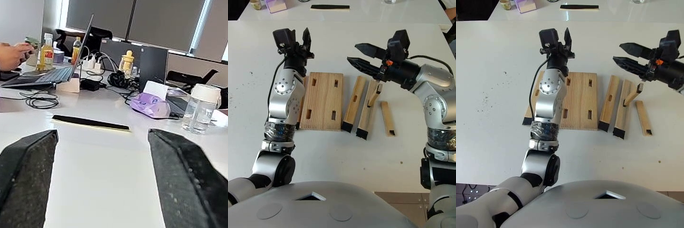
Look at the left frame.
<question>Which has the larger distance to the camera, pixel 82,213 or pixel 72,89?</question>
<answer>pixel 72,89</answer>
<question>Looking at this photo, what's the depth of pixel 39,59?</question>
<answer>106 centimeters</answer>
<question>how far away is pixel 72,89 from pixel 92,218</question>
<answer>63 centimeters</answer>
<question>So how far away from us is pixel 189,190 in this picture?</question>
<answer>6 centimeters</answer>
<question>Does the camera see pixel 92,218 from a shorter distance than pixel 12,176? (Y/N)</question>
<answer>N</answer>
<question>What's the depth to pixel 25,142?</question>
<answer>8 centimeters</answer>
